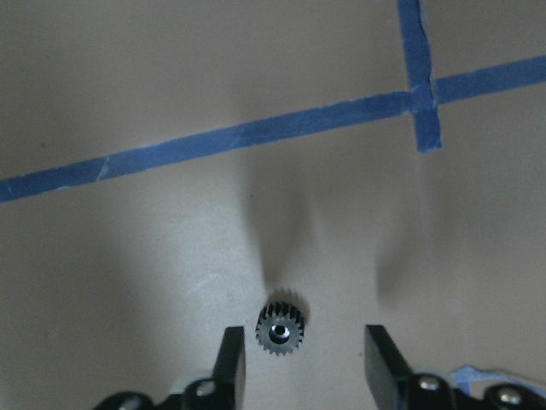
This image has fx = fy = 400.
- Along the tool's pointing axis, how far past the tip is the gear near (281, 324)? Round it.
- 2 cm
